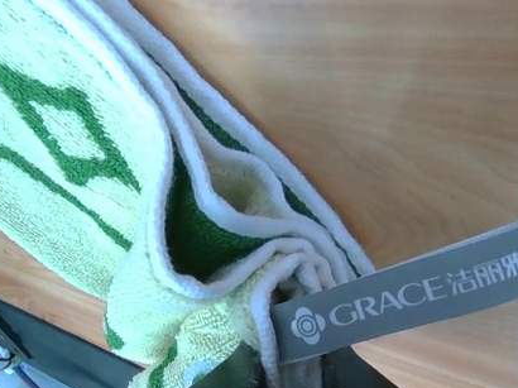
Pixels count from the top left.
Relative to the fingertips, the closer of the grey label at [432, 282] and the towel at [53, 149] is the grey label.
